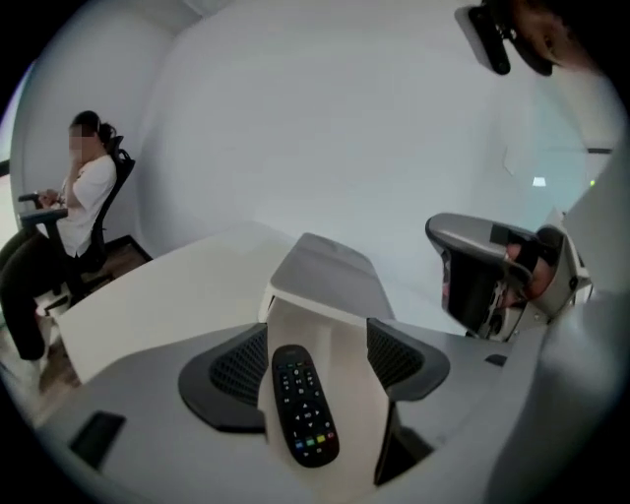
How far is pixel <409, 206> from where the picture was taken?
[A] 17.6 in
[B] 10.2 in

[A] 17.6 in

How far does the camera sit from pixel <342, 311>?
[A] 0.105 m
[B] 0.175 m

[B] 0.175 m

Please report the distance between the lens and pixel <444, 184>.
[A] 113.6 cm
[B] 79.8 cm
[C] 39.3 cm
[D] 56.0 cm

[C] 39.3 cm

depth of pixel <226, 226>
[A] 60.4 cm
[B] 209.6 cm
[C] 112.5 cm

[A] 60.4 cm

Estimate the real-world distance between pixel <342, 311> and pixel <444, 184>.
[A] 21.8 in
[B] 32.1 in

[A] 21.8 in

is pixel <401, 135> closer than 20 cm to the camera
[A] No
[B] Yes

[A] No

